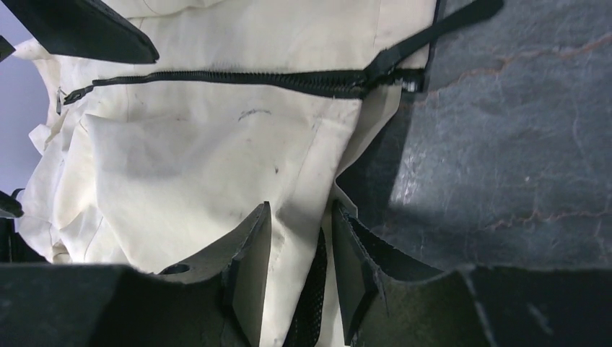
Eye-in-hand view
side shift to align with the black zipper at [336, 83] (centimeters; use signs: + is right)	1.8
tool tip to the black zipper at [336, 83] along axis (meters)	0.052
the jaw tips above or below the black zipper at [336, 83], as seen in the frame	below
